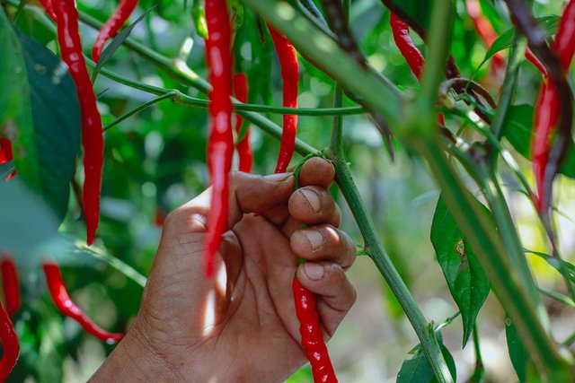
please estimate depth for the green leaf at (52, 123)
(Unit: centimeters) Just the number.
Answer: 51.1
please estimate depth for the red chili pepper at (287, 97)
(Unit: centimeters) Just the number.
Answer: 70.4
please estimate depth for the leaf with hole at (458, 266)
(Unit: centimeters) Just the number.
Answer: 63.8
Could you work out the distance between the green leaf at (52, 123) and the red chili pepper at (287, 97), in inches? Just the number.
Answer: 8.9
